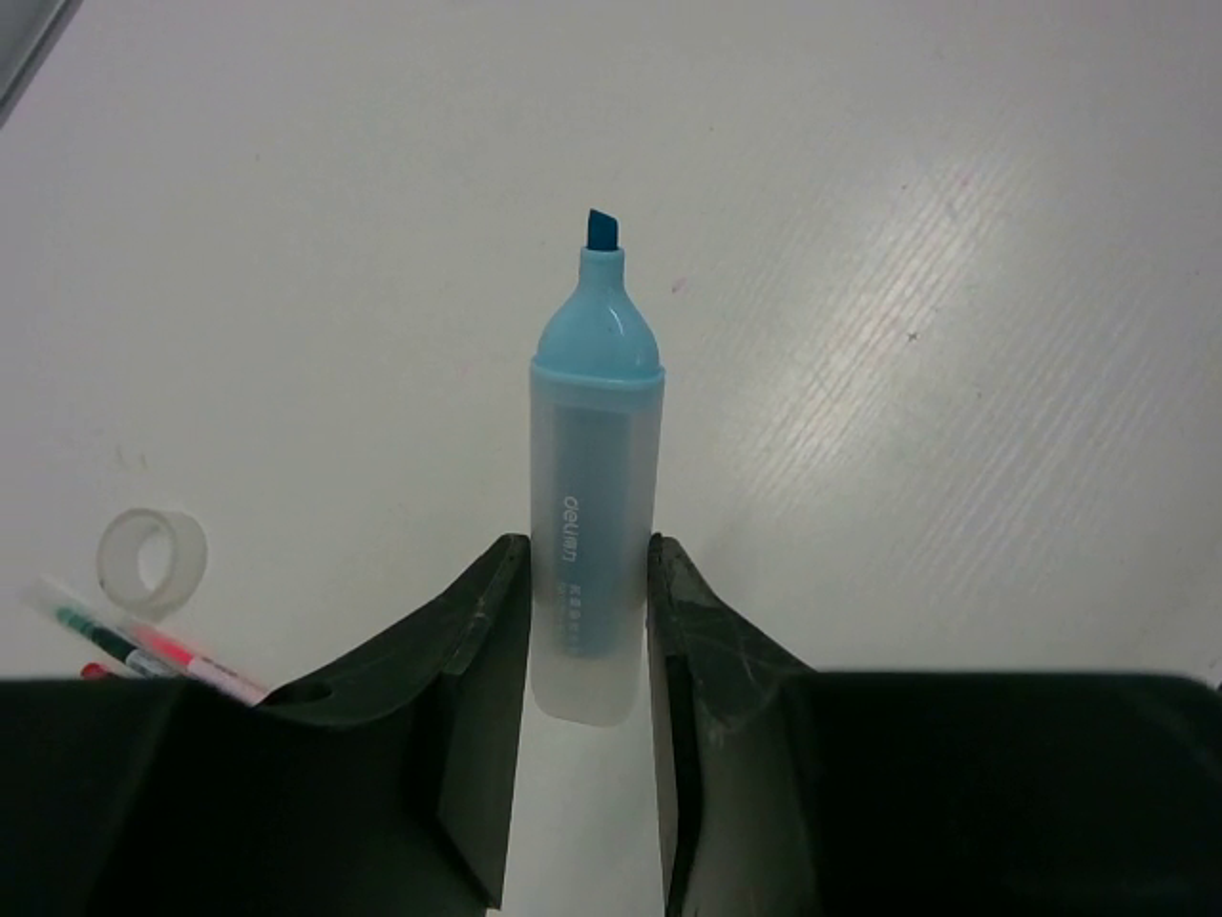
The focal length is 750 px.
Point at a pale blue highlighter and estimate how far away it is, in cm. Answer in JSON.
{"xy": [594, 516], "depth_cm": 13.9}
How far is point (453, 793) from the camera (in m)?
0.077
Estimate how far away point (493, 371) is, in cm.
35.6
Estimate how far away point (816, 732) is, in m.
0.034
